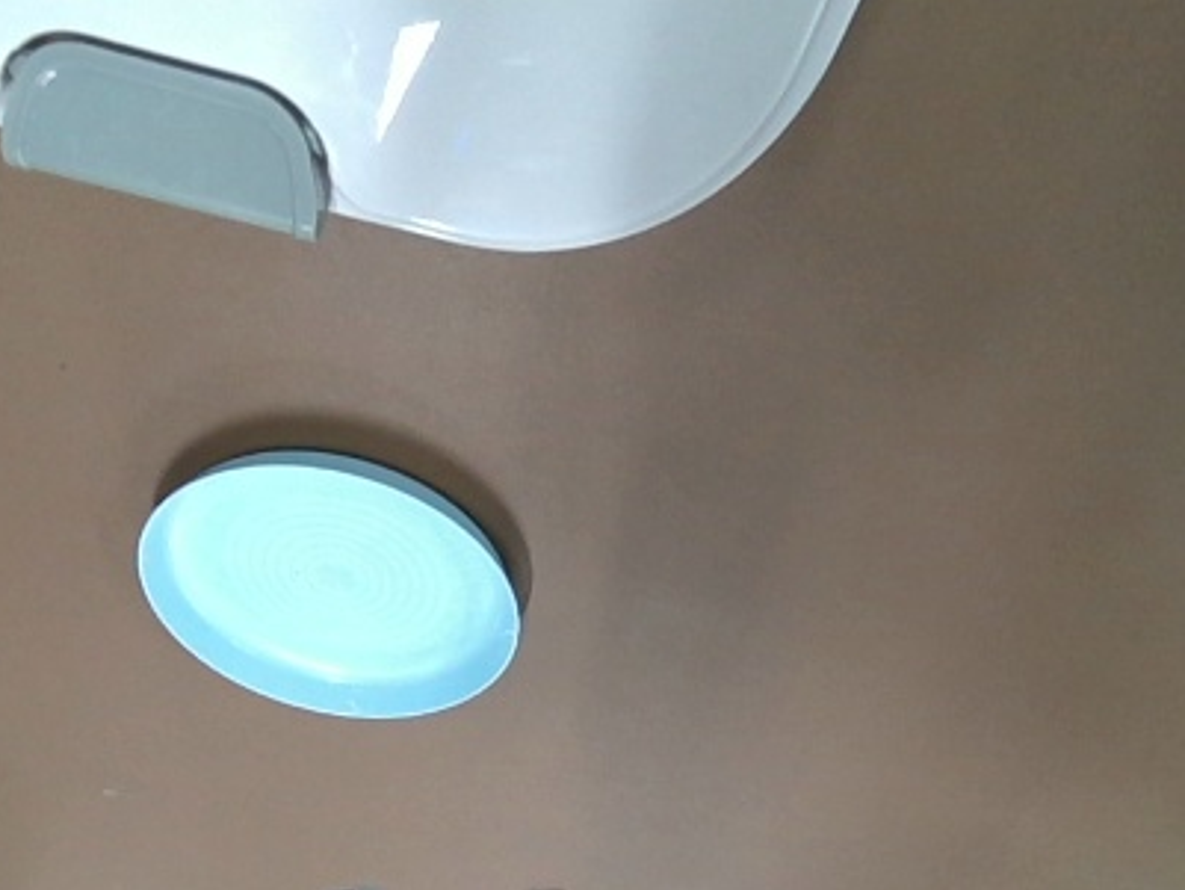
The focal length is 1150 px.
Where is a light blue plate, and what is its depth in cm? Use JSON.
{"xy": [314, 575], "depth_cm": 55.6}
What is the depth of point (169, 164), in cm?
22.7
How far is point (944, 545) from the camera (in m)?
0.492
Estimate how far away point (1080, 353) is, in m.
0.412
